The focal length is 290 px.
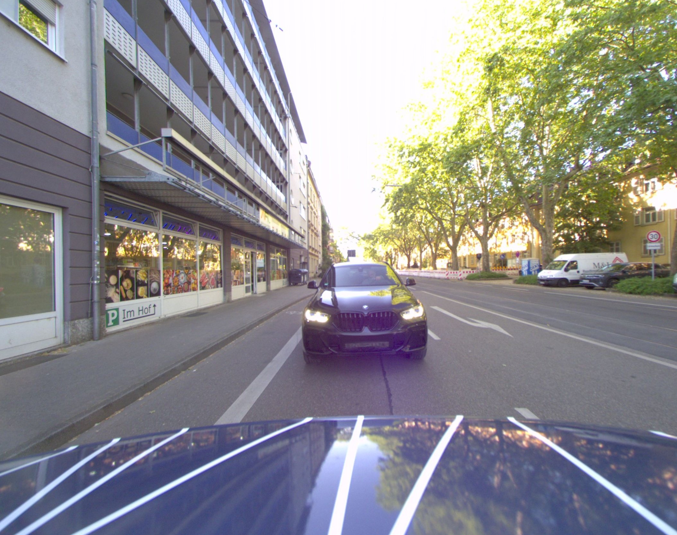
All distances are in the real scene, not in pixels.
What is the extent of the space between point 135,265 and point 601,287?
26.4 meters

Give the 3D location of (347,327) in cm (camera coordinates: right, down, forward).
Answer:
(16, 85, 413)

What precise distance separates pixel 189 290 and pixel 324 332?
720 cm

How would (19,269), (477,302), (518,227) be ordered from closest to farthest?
(19,269), (477,302), (518,227)

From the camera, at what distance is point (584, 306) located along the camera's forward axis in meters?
10.4

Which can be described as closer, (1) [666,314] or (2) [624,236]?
(1) [666,314]

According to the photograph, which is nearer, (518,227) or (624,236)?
(624,236)

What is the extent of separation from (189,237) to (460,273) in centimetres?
3086

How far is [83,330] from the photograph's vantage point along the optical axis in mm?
5897

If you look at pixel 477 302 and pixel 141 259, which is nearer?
pixel 477 302

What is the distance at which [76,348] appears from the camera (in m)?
5.71

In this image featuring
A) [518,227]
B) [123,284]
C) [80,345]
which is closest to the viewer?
[80,345]

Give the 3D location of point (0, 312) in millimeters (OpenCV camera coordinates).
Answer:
(-4932, 661, 4741)

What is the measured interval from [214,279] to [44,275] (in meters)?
6.22

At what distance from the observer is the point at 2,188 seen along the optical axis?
15.3 feet

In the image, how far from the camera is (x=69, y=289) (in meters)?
5.62

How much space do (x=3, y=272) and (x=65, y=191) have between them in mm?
1646

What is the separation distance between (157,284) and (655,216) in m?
38.1

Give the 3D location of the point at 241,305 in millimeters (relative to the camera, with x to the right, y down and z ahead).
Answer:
(-3964, 1581, 12626)

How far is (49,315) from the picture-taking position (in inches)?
212

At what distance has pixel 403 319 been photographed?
4223 millimetres

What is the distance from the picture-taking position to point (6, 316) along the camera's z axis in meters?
4.82

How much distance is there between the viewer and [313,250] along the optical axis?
42102 millimetres
